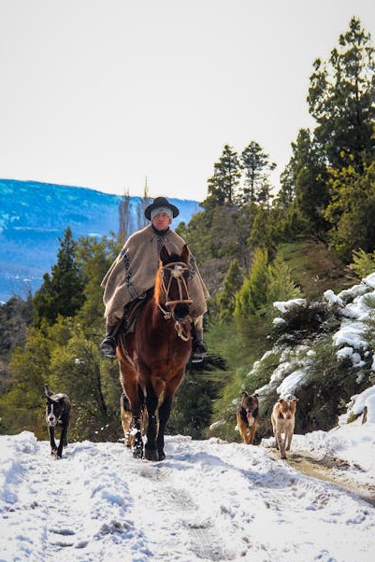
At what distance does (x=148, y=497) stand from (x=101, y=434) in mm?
29945

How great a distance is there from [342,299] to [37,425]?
30395 mm

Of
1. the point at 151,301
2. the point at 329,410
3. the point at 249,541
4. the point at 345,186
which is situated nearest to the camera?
the point at 249,541

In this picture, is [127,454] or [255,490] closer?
[255,490]

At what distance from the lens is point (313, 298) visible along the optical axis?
17276 millimetres

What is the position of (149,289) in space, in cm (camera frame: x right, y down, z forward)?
(-58, 13, 964)

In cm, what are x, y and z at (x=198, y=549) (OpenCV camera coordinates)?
(8, 188, 452)

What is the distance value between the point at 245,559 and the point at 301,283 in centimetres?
1663

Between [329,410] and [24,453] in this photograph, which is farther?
[329,410]

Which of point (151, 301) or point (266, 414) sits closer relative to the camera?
point (151, 301)

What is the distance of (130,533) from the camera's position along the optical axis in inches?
187

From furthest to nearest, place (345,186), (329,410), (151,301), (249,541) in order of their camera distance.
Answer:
(345,186)
(329,410)
(151,301)
(249,541)

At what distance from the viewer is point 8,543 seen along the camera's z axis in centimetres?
421

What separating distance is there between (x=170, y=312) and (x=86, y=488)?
8.36ft

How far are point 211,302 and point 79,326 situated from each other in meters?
8.87

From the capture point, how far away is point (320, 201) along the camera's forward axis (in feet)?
108

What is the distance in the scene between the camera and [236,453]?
350 inches

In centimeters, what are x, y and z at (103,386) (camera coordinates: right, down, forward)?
(-465, 580, 3528)

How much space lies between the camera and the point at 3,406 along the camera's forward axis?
4368cm

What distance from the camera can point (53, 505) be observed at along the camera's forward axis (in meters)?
5.67

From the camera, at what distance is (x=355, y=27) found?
32.3m

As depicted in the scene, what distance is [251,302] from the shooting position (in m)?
25.2

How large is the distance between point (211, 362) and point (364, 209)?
12265 mm
